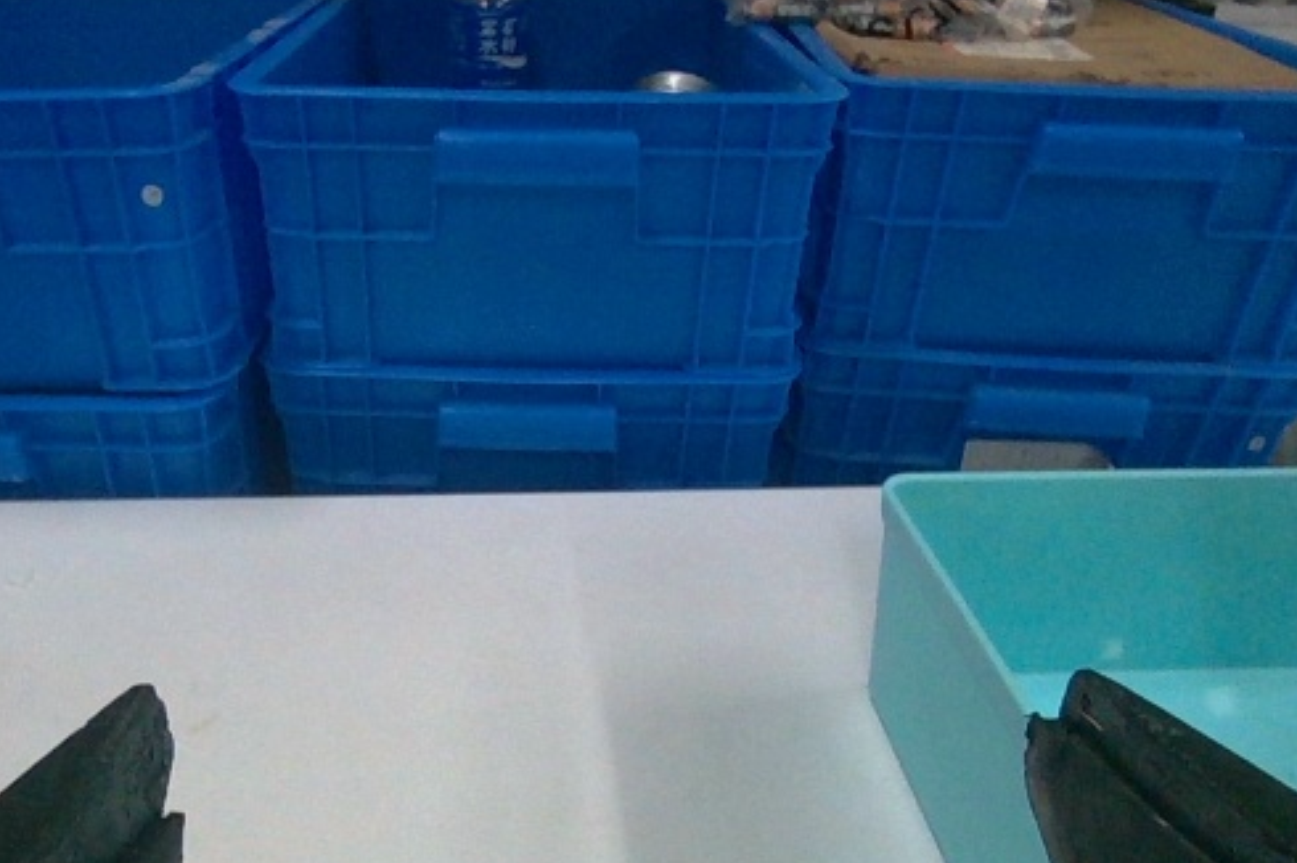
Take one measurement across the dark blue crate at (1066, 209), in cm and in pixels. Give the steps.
Real size ≈ 15.9 cm
Edge pixels: (1058, 356), (1073, 86)
Size in the image = √((1073 - 1058)² + (356 - 86)²) = 270 px
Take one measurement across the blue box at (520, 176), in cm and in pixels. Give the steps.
Real size ≈ 28.9 cm
Edge pixels: (263, 176), (813, 176)
Size in the image = 813 - 263 = 550 px
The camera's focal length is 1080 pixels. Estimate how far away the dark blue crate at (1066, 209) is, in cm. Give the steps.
Distance = focal length · real size / size in the image = 1080 · 15.9 / 270 = 63.6 cm
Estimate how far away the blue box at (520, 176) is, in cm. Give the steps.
Distance = focal length · real size / size in the image = 1080 · 28.9 / 550 = 56.7 cm
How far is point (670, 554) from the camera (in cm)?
54.9
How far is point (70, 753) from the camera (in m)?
0.088
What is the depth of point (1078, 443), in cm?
67.0
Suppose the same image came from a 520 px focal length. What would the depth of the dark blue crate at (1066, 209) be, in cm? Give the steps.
Distance = focal length · real size / size in the image = 520 · 15.9 / 270 = 30.6 cm
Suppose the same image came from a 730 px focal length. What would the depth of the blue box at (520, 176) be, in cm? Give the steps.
Distance = focal length · real size / size in the image = 730 · 28.9 / 550 = 38.4 cm
